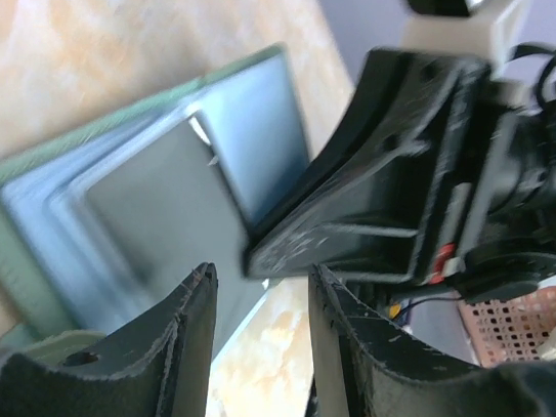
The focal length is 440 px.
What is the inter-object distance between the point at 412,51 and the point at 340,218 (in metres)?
0.078

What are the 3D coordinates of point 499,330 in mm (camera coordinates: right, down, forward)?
(377, 209, 763)

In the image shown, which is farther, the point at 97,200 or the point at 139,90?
the point at 139,90

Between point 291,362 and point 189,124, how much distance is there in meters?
0.147

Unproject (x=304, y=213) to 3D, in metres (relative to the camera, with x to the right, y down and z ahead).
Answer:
(0.011, 0.002, 0.185)

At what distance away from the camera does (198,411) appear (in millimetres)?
102

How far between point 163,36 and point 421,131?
0.134 meters

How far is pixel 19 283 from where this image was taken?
0.120 m

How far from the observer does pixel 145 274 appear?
15.3 centimetres

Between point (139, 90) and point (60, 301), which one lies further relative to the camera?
point (139, 90)

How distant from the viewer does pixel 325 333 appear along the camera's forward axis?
0.341ft

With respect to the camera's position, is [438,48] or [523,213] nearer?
[438,48]

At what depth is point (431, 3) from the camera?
203 mm

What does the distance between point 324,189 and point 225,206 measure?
0.139 ft

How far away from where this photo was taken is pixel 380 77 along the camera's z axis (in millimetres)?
202

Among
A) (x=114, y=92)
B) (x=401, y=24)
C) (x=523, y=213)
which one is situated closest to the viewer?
(x=114, y=92)

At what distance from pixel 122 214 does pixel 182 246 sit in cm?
2.8

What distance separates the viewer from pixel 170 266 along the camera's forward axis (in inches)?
6.41

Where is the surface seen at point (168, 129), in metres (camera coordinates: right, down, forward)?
(-0.042, -0.030, 0.168)

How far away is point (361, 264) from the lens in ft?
0.684

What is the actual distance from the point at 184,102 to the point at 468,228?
135mm

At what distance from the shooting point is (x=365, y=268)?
0.207m

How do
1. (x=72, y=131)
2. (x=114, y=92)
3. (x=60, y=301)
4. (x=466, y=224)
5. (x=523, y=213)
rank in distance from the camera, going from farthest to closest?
(x=523, y=213), (x=466, y=224), (x=114, y=92), (x=72, y=131), (x=60, y=301)
